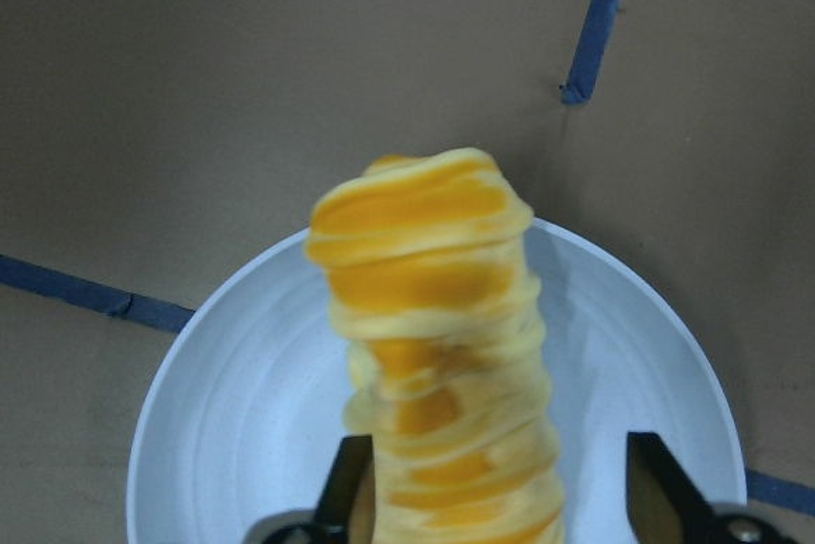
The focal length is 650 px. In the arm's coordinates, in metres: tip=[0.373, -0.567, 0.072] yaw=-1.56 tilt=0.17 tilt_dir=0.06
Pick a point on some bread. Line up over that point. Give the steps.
Bread: pixel (441, 355)
Going straight down, the gripper lands at: (494, 449)
Error right in the picture ~ -0.014 m
Error up in the picture ~ 0.025 m
Picture right, in the arm's axes = (cos(yaw), sin(yaw)) = (cos(-1.56), sin(-1.56)) = (0.011, -1.000)
Picture up, in the arm's axes = (-sin(yaw), cos(yaw)) = (1.000, 0.011)
Move = error right * picture right + error up * picture up = -0.014 * (0.011, -1.000) + 0.025 * (1.000, 0.011) = (0.025, 0.014) m
Goal = tip + move = (0.373, -0.567) + (0.025, 0.014) = (0.398, -0.553) m
Length of the move = sqrt(0.025**2 + 0.014**2) = 0.029 m
Lined up already (within 0.02 m)? 0.029 >= 0.02, so no
